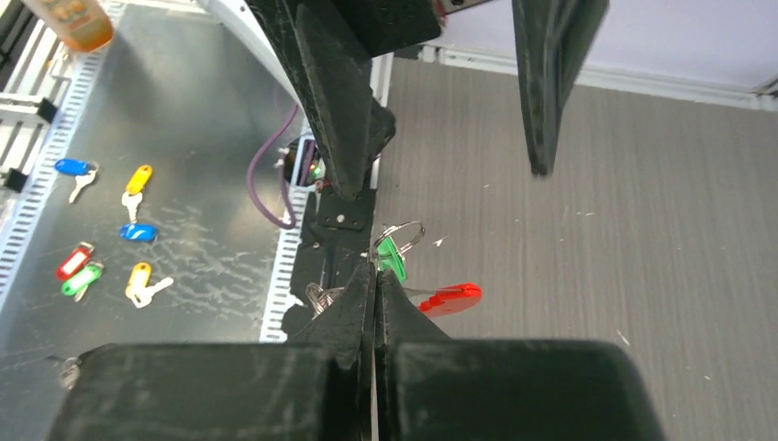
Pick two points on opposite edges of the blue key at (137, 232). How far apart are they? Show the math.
Actual size ≈ 5.1 cm
Endpoints: (119, 232), (156, 232)
Size in the image = 156 - 119 = 37 px
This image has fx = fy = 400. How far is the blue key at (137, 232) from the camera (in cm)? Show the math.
Depth = focal length * actual size / size in the image = 400 * 5.1 / 37 = 55.1 cm
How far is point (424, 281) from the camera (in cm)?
56.2
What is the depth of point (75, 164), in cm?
56.8
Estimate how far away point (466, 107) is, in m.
0.657
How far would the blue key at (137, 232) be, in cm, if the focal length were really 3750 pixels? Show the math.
Depth = focal length * actual size / size in the image = 3750 * 5.1 / 37 = 516.9 cm
